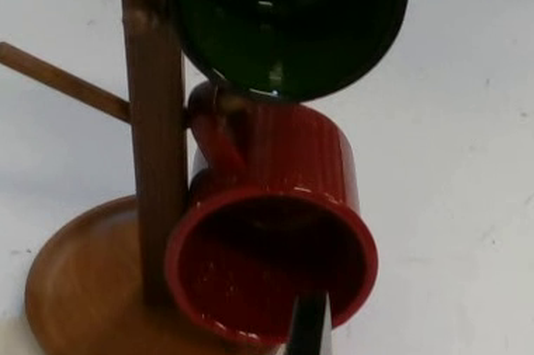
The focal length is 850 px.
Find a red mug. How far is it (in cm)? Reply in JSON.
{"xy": [270, 232], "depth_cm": 48.2}
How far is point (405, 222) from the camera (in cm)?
55.8
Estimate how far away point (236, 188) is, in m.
0.373
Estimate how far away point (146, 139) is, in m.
0.383
